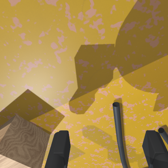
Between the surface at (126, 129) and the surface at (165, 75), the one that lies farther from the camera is the surface at (126, 129).
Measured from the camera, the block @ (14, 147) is 122 millimetres away.
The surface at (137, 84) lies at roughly 116 millimetres from the camera.
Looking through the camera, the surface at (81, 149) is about 171 millimetres away.
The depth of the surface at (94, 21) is 91 millimetres.
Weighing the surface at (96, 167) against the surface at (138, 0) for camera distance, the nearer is the surface at (138, 0).
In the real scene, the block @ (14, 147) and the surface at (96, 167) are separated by 122 millimetres, point to point.
